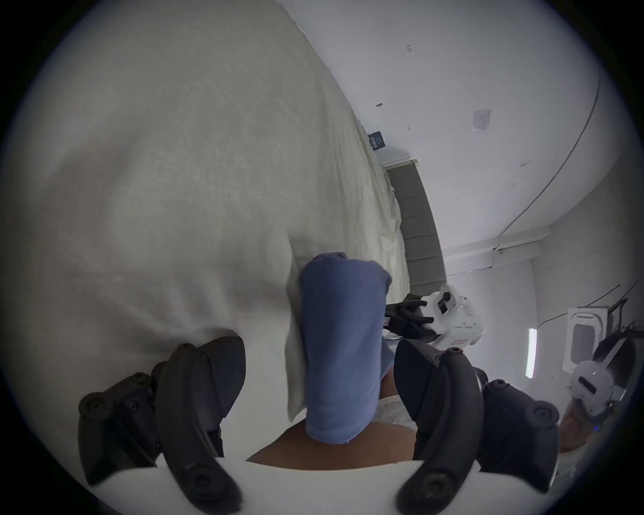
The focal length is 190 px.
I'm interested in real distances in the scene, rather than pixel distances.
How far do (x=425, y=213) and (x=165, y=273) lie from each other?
1432 millimetres

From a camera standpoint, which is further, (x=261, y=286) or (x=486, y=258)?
(x=486, y=258)

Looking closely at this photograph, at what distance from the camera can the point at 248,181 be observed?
0.117 metres

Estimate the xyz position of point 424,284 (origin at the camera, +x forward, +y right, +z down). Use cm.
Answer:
(111.9, 66.5, 17.4)

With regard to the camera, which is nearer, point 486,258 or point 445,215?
point 445,215

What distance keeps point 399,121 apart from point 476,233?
3.686 m

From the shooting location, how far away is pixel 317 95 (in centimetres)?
28.6

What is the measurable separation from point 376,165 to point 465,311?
98.6cm

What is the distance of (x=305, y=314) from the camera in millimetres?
142

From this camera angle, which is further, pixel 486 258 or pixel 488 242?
pixel 486 258

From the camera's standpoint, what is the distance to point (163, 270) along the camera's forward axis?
2.48 inches

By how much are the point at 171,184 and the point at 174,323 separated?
6.4cm

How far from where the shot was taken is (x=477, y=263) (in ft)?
14.213

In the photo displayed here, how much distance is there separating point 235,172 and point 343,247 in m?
0.185

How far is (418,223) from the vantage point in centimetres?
121.1

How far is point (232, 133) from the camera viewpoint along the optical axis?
0.104 meters

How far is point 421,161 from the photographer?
141.0 cm

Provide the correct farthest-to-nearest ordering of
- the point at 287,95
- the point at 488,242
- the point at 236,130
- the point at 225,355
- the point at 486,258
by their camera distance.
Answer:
the point at 486,258 > the point at 488,242 > the point at 287,95 > the point at 236,130 > the point at 225,355

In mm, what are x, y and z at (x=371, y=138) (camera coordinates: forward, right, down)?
(1188, 357, -879)

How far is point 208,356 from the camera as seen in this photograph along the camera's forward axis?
64 mm

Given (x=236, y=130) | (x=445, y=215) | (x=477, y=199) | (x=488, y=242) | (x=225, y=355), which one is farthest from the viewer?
(x=488, y=242)

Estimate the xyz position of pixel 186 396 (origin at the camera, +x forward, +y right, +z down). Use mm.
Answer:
(41, -45, 46)

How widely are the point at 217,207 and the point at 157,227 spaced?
37 mm
